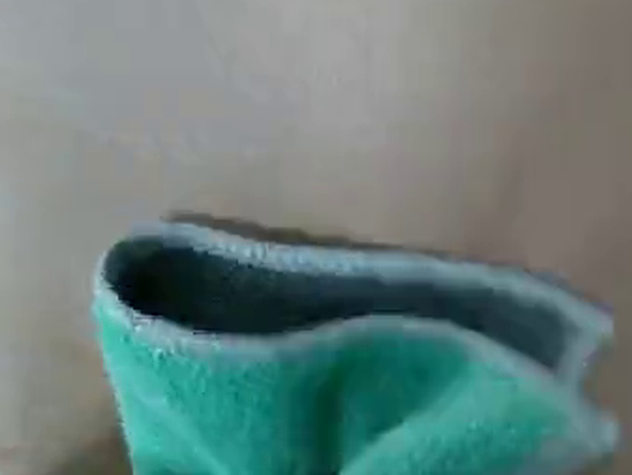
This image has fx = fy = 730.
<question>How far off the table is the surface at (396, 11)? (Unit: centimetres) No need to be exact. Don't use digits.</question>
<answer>Zero centimetres.</answer>
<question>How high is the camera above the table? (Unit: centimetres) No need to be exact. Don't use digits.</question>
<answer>Twelve centimetres.</answer>
